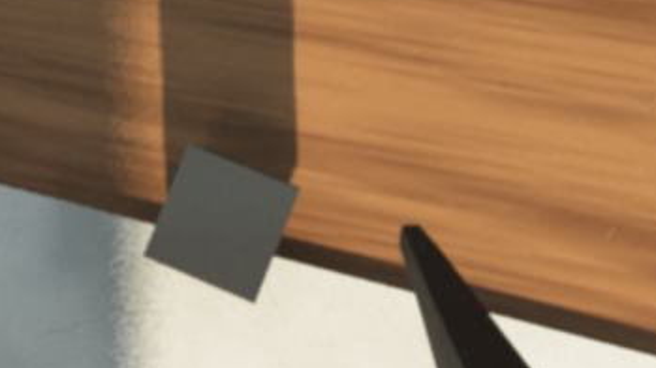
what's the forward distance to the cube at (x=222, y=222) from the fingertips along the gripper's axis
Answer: 9mm
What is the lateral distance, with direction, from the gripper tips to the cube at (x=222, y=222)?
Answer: right 7mm
